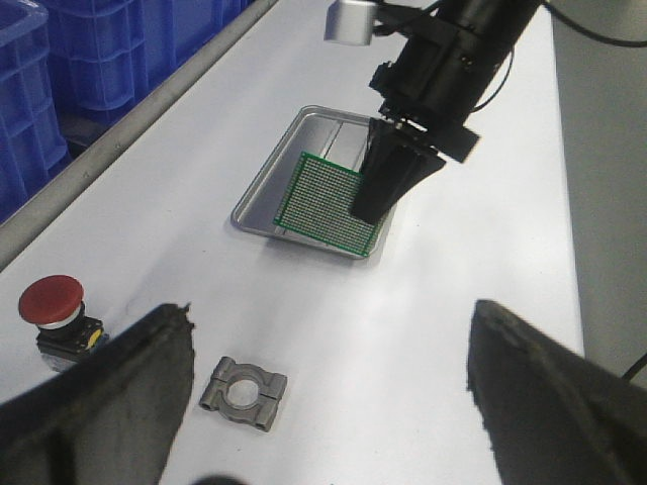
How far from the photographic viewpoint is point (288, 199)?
1.240ft

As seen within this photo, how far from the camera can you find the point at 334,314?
0.42m

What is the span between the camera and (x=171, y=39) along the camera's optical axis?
0.61m

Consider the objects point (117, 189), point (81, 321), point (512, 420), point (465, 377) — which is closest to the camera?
point (512, 420)

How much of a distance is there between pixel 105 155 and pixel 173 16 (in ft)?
0.62

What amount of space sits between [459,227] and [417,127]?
0.20 meters

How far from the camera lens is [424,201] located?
1.731ft

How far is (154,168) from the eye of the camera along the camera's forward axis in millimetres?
546

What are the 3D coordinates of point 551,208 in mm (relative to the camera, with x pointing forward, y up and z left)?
(527, 12, -240)

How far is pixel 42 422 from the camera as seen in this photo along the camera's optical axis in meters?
0.07

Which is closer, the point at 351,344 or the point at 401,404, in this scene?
the point at 401,404

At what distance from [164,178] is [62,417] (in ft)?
1.61

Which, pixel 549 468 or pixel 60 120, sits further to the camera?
pixel 60 120

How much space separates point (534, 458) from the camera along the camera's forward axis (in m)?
0.08

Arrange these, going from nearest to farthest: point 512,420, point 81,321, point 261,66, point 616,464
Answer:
point 616,464
point 512,420
point 81,321
point 261,66

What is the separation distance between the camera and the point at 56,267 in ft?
1.44

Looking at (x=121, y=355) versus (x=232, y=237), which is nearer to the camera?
(x=121, y=355)

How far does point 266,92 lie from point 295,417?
0.46 metres

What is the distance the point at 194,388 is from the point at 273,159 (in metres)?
0.28

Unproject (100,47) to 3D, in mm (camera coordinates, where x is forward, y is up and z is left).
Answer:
(495, 170, 221)

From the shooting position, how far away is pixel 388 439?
0.34 meters

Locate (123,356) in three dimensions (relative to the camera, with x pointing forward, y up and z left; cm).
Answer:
(8.3, -2.3, 3.3)

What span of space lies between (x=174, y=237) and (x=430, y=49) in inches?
11.41
